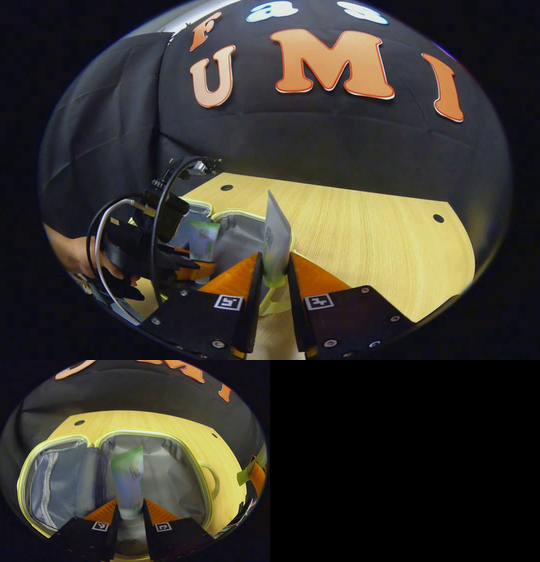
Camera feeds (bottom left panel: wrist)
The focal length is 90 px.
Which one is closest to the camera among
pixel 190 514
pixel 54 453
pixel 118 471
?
pixel 118 471

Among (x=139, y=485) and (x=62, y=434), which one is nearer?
(x=139, y=485)

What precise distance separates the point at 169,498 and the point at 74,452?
0.27 metres

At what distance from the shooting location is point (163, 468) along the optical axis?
0.23 m

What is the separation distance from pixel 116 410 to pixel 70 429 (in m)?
0.28

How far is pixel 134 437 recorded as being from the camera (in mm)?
226

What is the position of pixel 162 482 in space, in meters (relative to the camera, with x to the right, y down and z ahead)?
(0.065, 0.057, 0.203)

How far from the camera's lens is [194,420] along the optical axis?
0.50m

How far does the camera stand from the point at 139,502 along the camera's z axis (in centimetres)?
10.9

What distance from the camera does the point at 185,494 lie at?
0.17 metres

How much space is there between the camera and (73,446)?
7.96 inches

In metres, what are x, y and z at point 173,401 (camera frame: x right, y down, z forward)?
(0.218, -0.381, 0.367)

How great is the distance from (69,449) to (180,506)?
323mm

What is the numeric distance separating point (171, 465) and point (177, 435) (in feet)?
0.72

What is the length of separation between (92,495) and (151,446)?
203 millimetres

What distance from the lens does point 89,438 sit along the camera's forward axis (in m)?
0.30

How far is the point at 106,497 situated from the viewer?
15.1 centimetres

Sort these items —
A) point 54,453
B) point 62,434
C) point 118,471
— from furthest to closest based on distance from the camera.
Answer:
point 62,434 > point 54,453 > point 118,471

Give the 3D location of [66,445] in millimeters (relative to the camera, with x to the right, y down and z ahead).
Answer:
(-189, -52, 196)

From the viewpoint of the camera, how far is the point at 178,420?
464mm

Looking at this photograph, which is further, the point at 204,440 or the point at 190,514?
the point at 204,440

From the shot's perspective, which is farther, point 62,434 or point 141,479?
point 62,434

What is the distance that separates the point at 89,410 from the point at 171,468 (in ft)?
1.75
